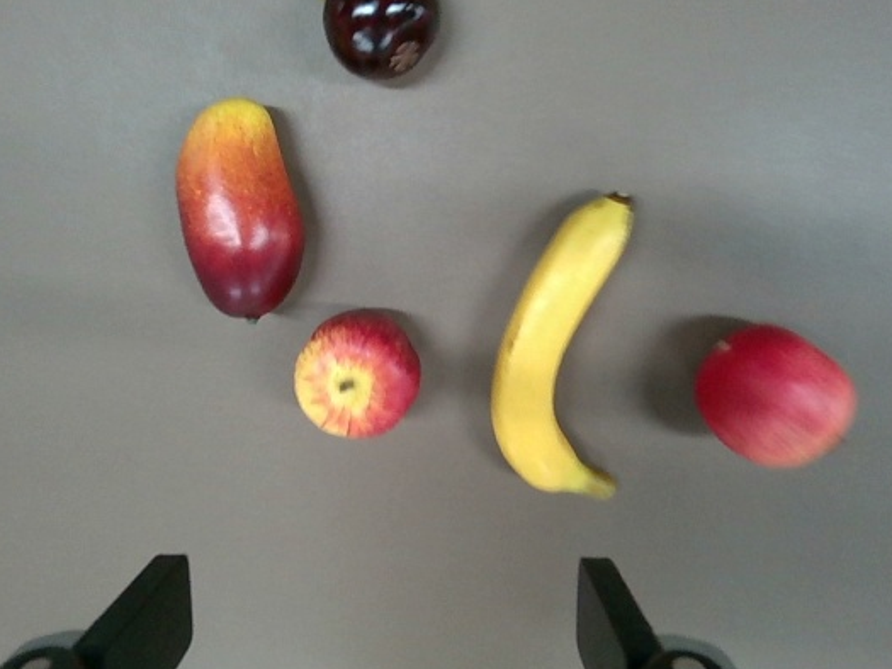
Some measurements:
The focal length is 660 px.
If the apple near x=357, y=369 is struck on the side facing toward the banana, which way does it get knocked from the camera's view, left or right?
left
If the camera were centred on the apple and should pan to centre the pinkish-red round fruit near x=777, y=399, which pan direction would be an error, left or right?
left
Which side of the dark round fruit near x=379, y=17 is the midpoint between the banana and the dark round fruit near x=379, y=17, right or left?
right
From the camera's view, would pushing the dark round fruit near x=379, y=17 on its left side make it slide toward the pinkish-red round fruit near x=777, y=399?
yes
